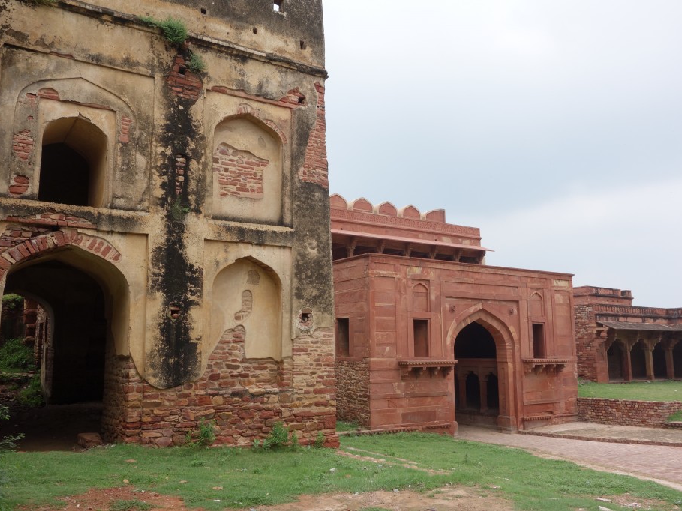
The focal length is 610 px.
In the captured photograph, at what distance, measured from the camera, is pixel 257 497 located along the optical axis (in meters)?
6.71

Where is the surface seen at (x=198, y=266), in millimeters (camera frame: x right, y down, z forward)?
(-2252, 172, 9555)

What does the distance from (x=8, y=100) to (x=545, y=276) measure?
615 inches

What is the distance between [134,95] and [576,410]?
1645cm

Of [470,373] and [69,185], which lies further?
[470,373]

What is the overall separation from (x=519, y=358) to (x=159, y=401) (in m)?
12.1

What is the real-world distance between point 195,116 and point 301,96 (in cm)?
218

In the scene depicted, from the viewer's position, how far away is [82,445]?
9261mm

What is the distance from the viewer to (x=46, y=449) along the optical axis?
360 inches

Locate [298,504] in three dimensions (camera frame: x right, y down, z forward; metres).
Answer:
(-0.46, 2.75, 6.71)

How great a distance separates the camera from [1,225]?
8236mm

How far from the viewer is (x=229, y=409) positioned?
968 cm

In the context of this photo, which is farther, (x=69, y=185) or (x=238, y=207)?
(x=69, y=185)

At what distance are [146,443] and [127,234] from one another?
123 inches

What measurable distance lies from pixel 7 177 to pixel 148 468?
14.7 feet

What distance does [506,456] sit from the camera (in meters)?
11.9

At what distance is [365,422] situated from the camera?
1481 centimetres

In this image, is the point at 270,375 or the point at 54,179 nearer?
the point at 270,375

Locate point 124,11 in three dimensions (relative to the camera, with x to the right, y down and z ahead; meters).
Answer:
(-3.44, -3.89, 9.60)

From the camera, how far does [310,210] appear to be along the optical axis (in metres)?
10.9

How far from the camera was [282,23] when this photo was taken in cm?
1122

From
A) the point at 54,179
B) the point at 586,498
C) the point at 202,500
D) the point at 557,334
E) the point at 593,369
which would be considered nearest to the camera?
the point at 202,500

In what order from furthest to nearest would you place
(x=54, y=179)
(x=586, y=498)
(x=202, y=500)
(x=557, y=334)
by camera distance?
(x=557, y=334) > (x=54, y=179) > (x=586, y=498) > (x=202, y=500)
